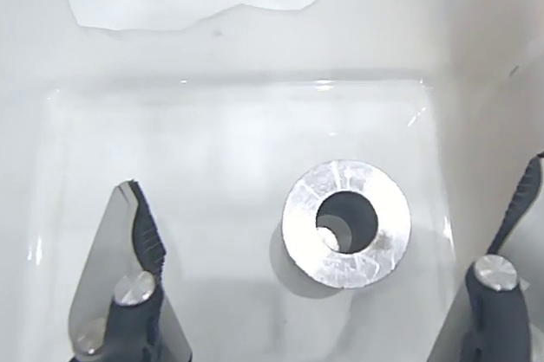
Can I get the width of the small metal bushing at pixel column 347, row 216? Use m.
0.038 metres or so.
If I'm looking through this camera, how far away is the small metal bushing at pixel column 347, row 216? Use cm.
12.9 centimetres, roughly.
